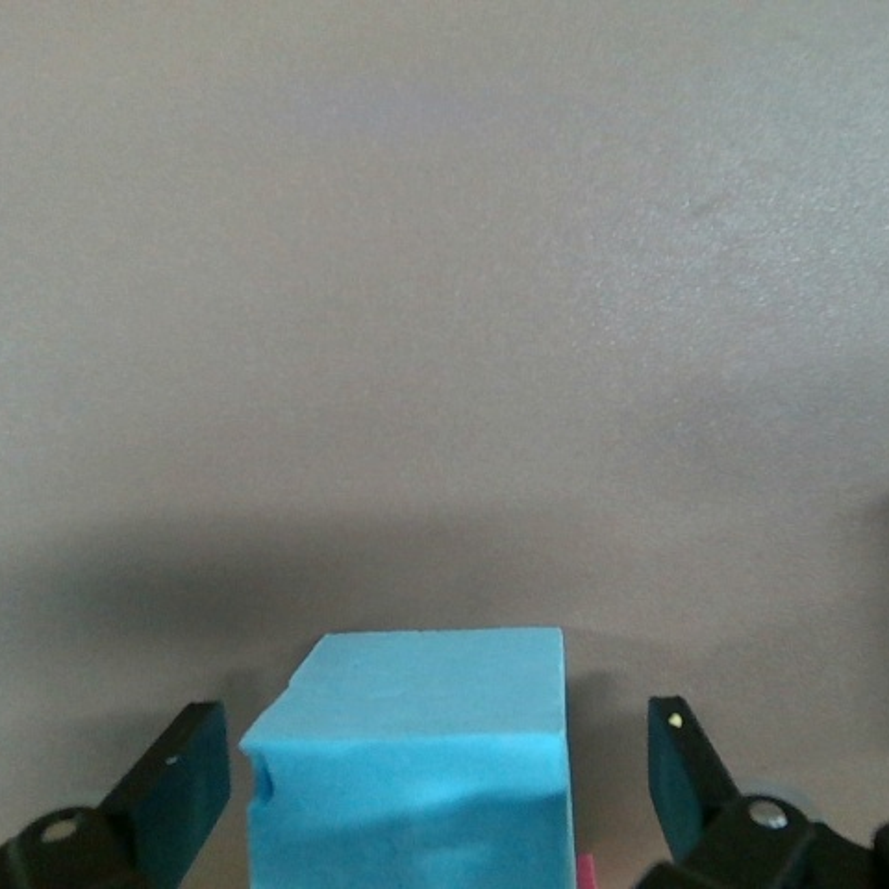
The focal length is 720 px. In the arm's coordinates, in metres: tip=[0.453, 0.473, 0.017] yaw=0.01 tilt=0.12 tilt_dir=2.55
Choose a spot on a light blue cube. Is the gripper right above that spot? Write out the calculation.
Light blue cube: pixel (412, 758)
Going straight down, the gripper lands at: (440, 708)
Gap right in the picture ≈ 0.001 m
Gap up in the picture ≈ 0.008 m, ignoring height (the point only appears below the landing spot because of the viewpoint)
Picture right, in the arm's axes = (cos(yaw), sin(yaw)) = (cos(0.01), sin(0.01)) = (1.000, 0.010)
Picture up, in the arm's axes = (-sin(yaw), cos(yaw)) = (-0.010, 1.000)
Move = gap right × picture right + gap up × picture up = 0.001 × (1.000, 0.010) + 0.008 × (-0.010, 1.000) = (0.001, 0.008) m
Goal = tip + move = (0.453, 0.473) + (0.001, 0.008) = (0.454, 0.481) m
Length of the move = √(0.001² + 0.008²) = 0.008 m
Lined up (within 0.02 m)? 0.008 < 0.02, so yes
